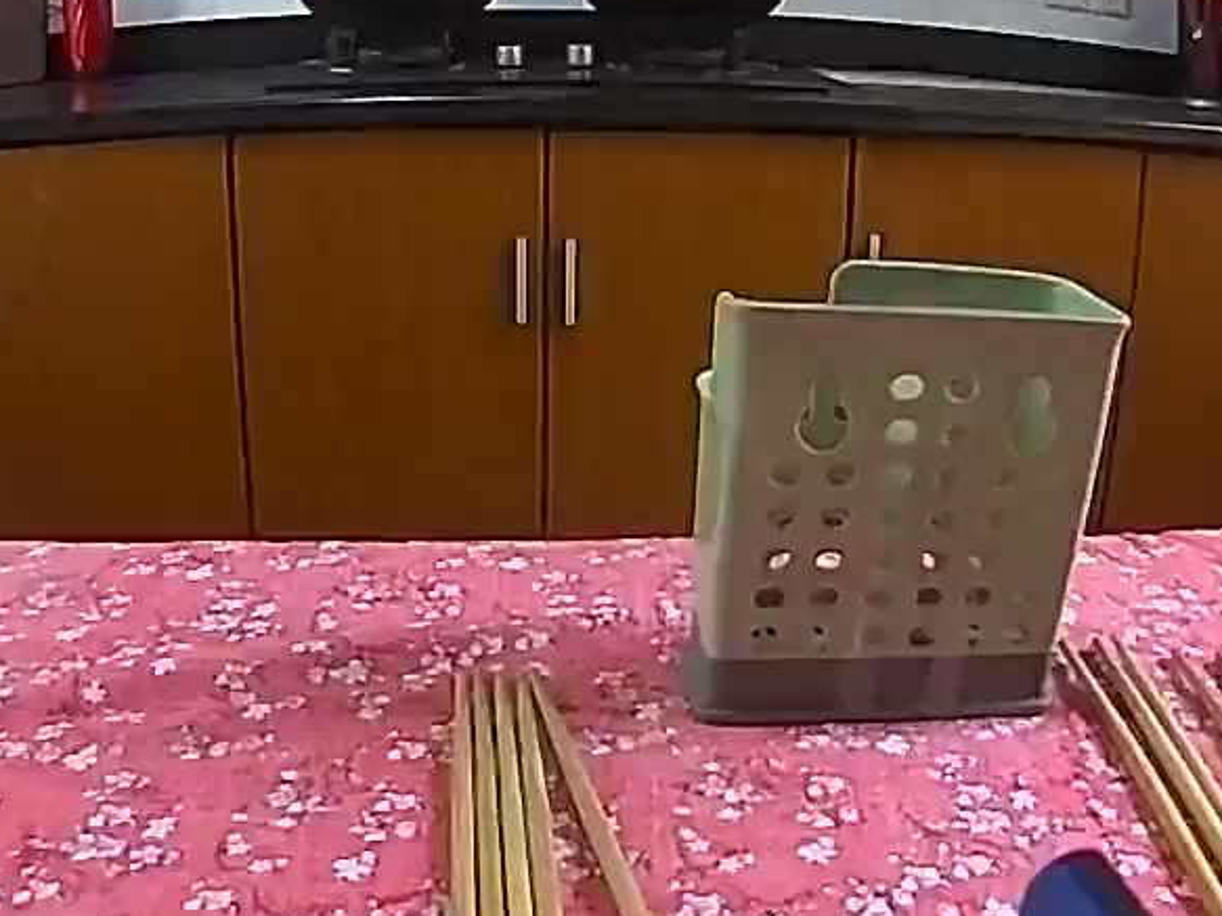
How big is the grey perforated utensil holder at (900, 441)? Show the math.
True size ≈ 15.3 cm
Edges: (893, 717), (917, 265)
Apparent size = √((917 − 893)² + (717 − 265)²) = 453 px
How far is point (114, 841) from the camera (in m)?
0.351
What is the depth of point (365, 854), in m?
0.349
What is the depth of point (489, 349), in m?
1.561
